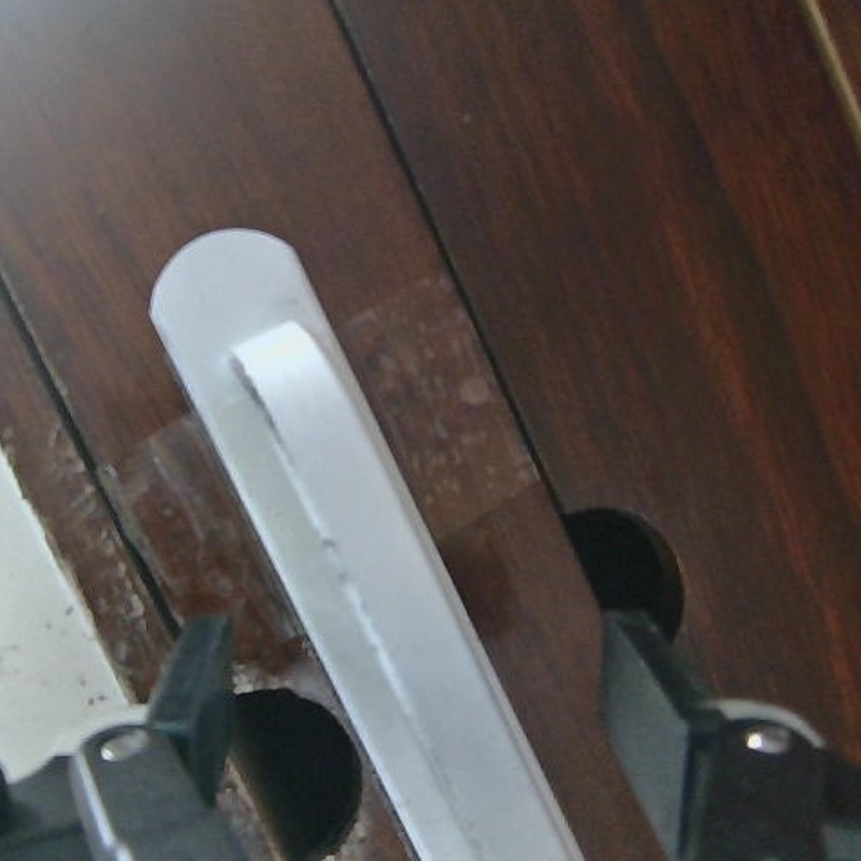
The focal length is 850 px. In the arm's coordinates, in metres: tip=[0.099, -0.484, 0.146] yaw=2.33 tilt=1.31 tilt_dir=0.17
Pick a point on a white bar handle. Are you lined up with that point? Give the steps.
White bar handle: pixel (321, 520)
Going straight down, the gripper lands at: (415, 629)
Gap right in the picture ≈ -0.016 m
Gap up in the picture ≈ 0.036 m
Picture right, in the arm's axes = (cos(yaw), sin(yaw)) = (cos(2.33), sin(2.33)) = (-0.688, 0.725)
Picture up, in the arm's axes = (-sin(yaw), cos(yaw)) = (-0.725, -0.688)
Move = gap right · picture right + gap up · picture up = -0.016 · (-0.688, 0.725) + 0.036 · (-0.725, -0.688) = (-0.015, -0.036) m
New position = tip + move = (0.099, -0.484) + (-0.015, -0.036) = (0.084, -0.520) m
Distance to move = √((-0.015)² + (-0.036)²) = 0.039 m
Lined up (within 0.02 m)? 0.039 ≥ 0.02, so no
